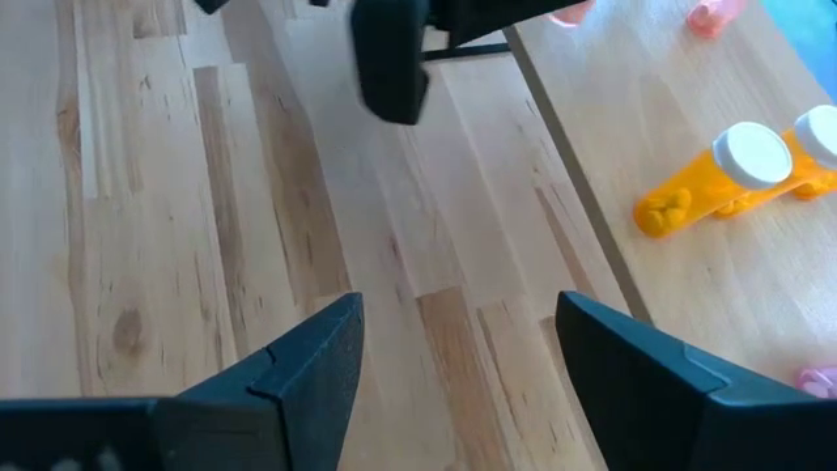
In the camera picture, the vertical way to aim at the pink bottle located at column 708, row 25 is up.
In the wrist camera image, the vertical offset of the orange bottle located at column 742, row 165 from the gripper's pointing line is 0.03 metres up.
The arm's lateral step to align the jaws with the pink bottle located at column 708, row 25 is 0.17 metres to the right.
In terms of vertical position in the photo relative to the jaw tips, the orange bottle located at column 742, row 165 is further up.
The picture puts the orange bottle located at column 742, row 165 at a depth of 0.15 metres.
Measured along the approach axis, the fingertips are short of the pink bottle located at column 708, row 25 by 0.20 metres.
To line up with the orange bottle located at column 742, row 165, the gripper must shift right.
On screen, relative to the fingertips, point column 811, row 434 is lower.
